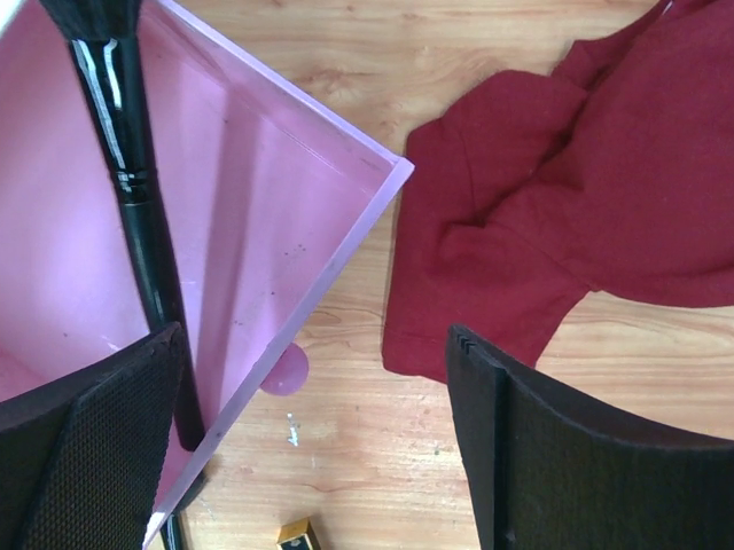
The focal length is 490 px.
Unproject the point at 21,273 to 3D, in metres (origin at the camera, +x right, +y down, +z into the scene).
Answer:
(-0.146, -0.001, 0.198)

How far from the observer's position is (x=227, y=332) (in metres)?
0.201

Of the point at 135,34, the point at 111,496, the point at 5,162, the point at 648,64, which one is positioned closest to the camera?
the point at 111,496

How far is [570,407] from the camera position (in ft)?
0.281

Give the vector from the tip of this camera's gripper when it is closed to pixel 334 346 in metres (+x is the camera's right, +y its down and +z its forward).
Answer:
(-0.009, 0.034, 0.217)

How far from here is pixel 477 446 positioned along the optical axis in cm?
11.6

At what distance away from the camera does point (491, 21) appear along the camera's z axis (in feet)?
1.189

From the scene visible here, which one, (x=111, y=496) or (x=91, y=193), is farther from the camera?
(x=91, y=193)

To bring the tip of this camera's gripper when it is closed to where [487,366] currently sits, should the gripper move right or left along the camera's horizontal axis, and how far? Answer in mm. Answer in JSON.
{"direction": "right", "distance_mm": 41}

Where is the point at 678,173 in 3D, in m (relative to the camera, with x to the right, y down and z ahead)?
(0.215, -0.070, 0.352)

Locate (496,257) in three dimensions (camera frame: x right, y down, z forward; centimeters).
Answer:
(8.8, -1.2, 34.3)

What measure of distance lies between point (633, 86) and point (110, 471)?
0.353 meters

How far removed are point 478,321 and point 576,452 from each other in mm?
286

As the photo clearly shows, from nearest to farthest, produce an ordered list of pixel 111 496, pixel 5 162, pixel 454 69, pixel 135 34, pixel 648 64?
pixel 111 496
pixel 135 34
pixel 5 162
pixel 648 64
pixel 454 69

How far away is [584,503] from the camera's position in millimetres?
68

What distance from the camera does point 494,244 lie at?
0.342 metres

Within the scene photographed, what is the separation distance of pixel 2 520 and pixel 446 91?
360mm

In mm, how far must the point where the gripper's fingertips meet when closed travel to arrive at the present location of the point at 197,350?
76

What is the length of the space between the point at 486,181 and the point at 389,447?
0.679 ft

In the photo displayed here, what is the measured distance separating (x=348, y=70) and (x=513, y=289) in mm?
198

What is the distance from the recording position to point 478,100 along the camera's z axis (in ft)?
1.148

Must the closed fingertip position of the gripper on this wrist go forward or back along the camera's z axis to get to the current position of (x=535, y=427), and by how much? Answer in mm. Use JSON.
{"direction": "back", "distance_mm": 65}

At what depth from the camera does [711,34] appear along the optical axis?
0.315 meters

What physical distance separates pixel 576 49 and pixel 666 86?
0.215ft

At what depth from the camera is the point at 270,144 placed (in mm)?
201

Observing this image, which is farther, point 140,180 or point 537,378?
point 140,180

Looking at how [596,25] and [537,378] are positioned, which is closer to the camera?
[537,378]
